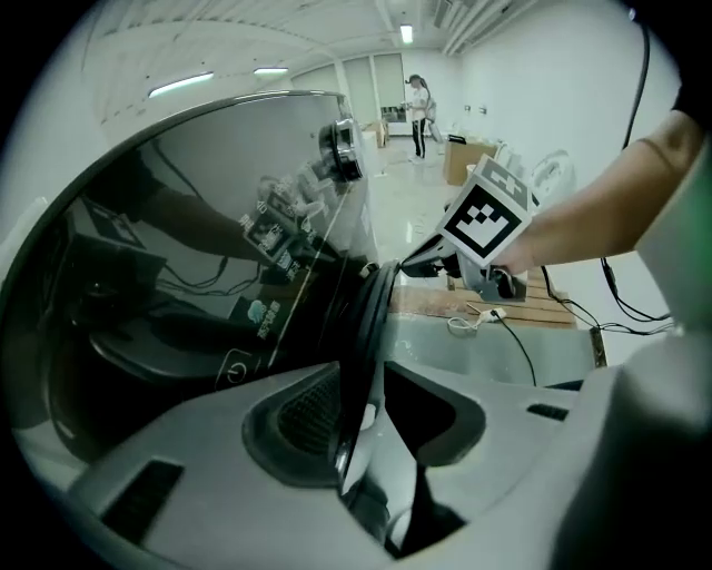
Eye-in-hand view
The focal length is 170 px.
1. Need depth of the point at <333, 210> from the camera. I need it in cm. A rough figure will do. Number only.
13
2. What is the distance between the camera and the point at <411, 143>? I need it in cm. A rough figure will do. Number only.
374
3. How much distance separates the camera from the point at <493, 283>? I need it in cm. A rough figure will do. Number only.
17
